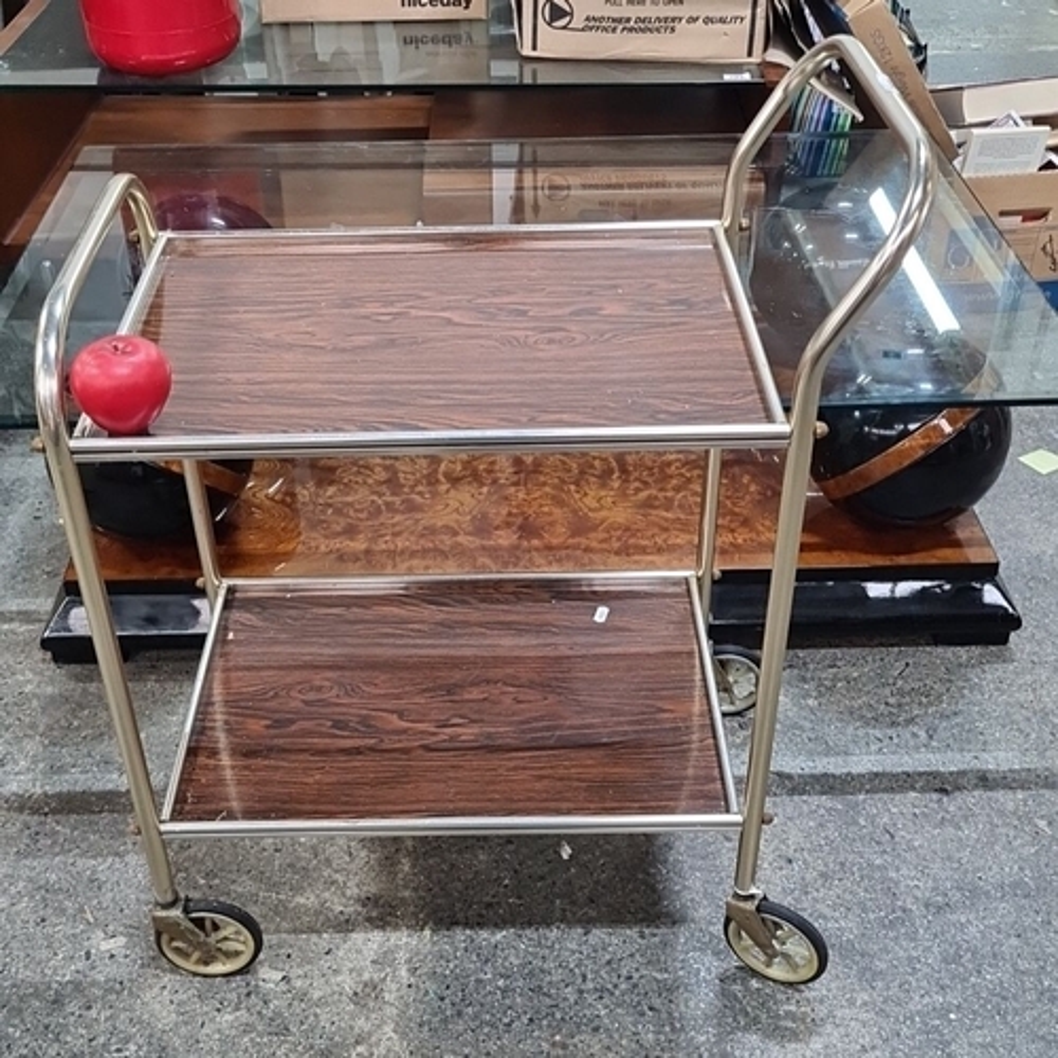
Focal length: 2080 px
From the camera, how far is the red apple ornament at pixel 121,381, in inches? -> 63.7 in
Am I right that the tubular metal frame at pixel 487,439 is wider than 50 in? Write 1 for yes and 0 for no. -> 0
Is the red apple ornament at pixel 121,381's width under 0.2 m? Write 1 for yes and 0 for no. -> 1
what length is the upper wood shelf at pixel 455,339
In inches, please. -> 20.9 in
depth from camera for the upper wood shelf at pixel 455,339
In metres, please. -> 1.799 m
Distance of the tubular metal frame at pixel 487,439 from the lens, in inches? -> 65.0 in
